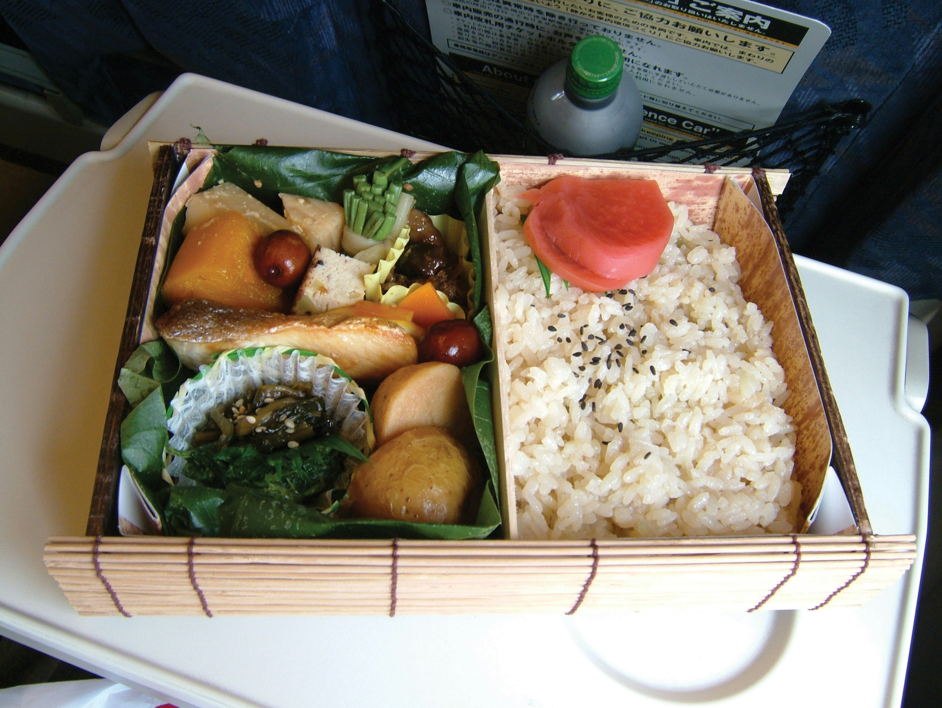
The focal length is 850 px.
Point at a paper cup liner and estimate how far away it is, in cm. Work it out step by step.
Location: (265, 373)
Opposite edges: (170, 401), (359, 387)
Size in pixels = sqrt((359 - 170)^2 + (401 - 387)^2) = 190 px
True size ≈ 5.5 cm
Distance = focal length * true size / size in pixels = 850 * 5.5 / 190 = 24.6 cm
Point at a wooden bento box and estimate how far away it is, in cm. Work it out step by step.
Location: (512, 561)
Opposite edges: (44, 554), (842, 429)
Size in pixels = sqrt((842 - 44)^2 + (554 - 429)^2) = 808 px
True size ≈ 20.8 cm
Distance = focal length * true size / size in pixels = 850 * 20.8 / 808 = 21.9 cm
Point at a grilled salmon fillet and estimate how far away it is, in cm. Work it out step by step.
Location: (300, 332)
Opposite edges: (156, 322), (416, 351)
Size in pixels = sqrt((416 - 156)^2 + (351 - 322)^2) = 262 px
True size ≈ 7.5 cm
Distance = focal length * true size / size in pixels = 850 * 7.5 / 262 = 24.3 cm
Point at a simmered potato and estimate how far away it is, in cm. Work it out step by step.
Location: (414, 479)
Opposite edges: (347, 495), (476, 464)
Size in pixels = sqrt((476 - 347)^2 + (495 - 464)^2) = 133 px
True size ≈ 3.6 cm
Distance = focal length * true size / size in pixels = 850 * 3.6 / 133 = 23.0 cm
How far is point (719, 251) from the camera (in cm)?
29.0
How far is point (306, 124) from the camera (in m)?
0.336
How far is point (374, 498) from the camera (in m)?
0.231
